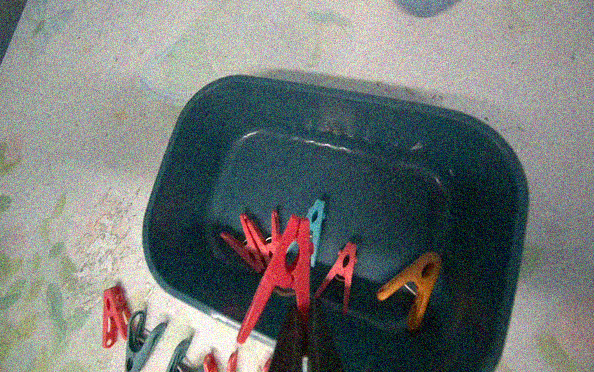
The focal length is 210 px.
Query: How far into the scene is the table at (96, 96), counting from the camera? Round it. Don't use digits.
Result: twenty-nine centimetres
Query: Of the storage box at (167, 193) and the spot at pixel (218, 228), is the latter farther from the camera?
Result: yes
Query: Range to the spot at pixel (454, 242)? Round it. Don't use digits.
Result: seventeen centimetres
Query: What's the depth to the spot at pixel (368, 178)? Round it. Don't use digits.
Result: twenty centimetres
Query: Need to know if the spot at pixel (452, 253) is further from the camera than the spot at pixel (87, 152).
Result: no
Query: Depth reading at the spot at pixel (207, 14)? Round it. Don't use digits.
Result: twenty-eight centimetres
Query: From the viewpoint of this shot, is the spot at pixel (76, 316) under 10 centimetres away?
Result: no
